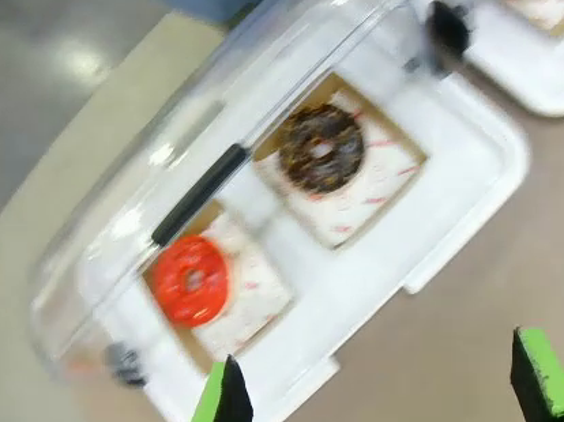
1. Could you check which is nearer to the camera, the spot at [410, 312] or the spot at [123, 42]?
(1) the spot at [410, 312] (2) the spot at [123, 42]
(1)
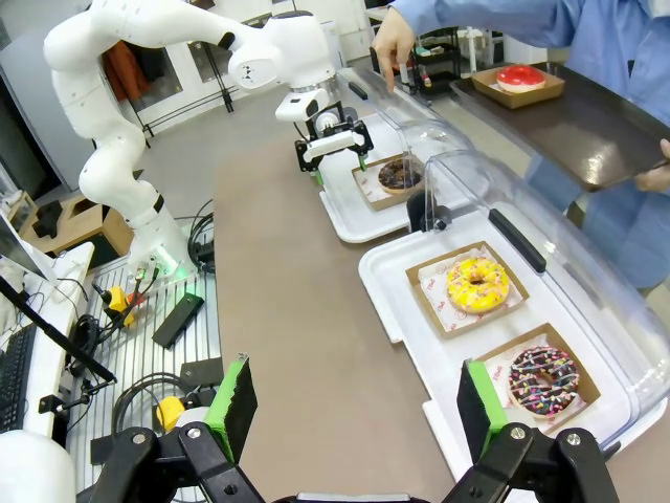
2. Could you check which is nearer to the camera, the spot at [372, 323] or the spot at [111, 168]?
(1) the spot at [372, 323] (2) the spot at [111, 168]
(1)
